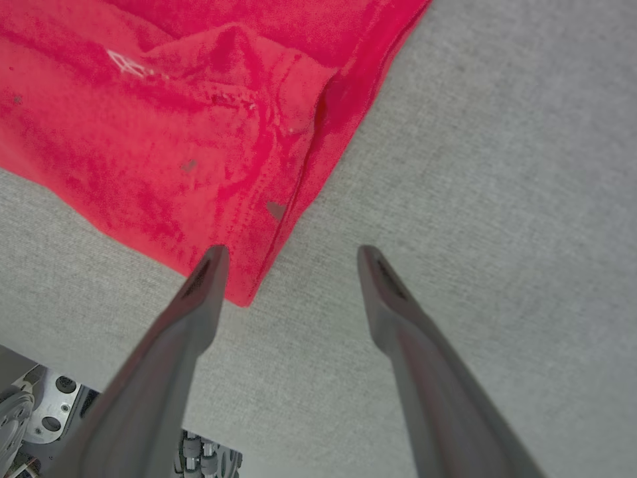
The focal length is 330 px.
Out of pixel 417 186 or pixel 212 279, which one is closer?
pixel 212 279

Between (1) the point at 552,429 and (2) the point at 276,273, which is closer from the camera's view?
(2) the point at 276,273

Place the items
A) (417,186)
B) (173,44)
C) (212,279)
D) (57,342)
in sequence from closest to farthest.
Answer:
(212,279)
(173,44)
(417,186)
(57,342)

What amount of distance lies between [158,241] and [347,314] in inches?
3.56

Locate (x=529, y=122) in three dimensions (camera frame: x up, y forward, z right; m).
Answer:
(0.047, 0.135, 0.084)

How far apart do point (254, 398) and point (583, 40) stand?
216 millimetres

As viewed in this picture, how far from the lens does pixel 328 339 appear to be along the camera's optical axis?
157 mm

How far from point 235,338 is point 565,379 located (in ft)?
0.54

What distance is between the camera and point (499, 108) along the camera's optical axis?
0.13 m

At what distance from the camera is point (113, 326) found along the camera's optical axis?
0.509 feet

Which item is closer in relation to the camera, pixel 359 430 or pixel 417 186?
pixel 417 186

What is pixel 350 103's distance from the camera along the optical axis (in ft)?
0.41

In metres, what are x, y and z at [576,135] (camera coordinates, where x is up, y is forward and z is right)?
(0.042, 0.138, 0.105)

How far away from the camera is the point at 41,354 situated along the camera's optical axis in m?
0.17

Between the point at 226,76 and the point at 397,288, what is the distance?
0.316 ft

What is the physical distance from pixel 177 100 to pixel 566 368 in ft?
0.71

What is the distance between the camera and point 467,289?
15.1 cm

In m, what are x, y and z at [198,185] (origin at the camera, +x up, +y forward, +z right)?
(0.022, 0.128, -0.049)

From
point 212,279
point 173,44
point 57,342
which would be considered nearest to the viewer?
point 212,279

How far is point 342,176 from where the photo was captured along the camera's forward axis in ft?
0.44

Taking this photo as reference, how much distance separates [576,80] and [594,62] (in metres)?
0.01

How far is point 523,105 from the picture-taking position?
0.13 metres

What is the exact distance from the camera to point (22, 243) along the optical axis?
140mm
